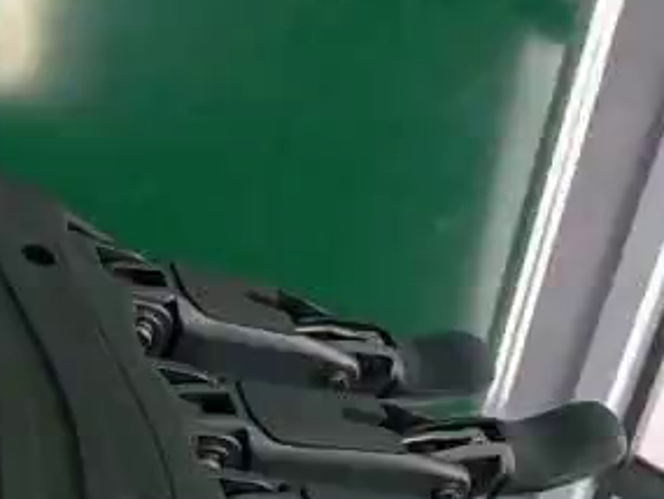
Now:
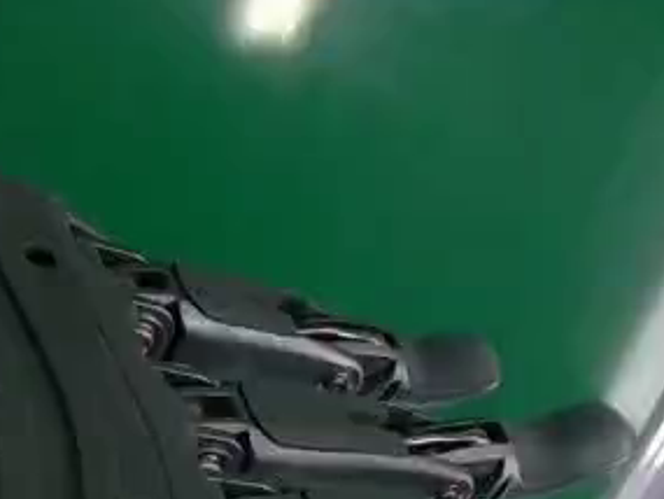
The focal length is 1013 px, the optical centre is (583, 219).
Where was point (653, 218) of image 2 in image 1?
[434, 141]
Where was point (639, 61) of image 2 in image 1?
out of view
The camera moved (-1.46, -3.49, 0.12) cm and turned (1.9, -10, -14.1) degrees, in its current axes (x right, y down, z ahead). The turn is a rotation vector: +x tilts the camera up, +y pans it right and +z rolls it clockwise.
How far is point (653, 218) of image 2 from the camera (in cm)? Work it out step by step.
Match in image 1: (434, 141)
Lens distortion: small
Without the rotation = (434, 141) rotated by (-1.9, 10, 14.1) degrees = (629, 163)
Disparity in y = 163 − 218 = -55 px
Pixels from centre = 163 − 219 = -56 px
Depth = (focal length × move down − pixels from centre × move ahead) ÷ disparity = (1013 × (-3.49) − (-56) × 0.12) ÷ (-55) = (-3535.37 − (-6.72)) ÷ (-55) = -3528.65 ÷ (-55) = 64.2 cm
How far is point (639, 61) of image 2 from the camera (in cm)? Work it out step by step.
Match in image 1: out of view, so can't triangulate
Estimated depth ≈ 55.3 cm
